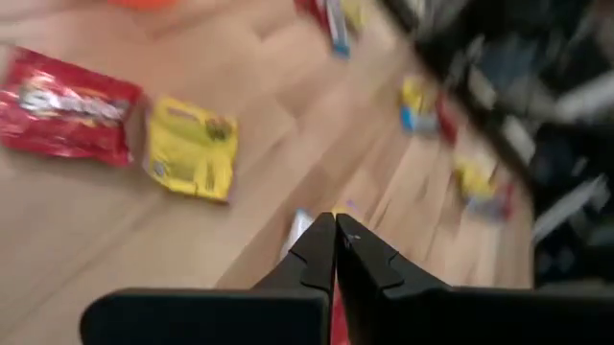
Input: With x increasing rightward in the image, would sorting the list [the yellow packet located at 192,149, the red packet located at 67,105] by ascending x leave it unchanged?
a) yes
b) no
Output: b
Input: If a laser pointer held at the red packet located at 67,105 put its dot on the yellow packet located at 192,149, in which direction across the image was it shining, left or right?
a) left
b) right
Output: b
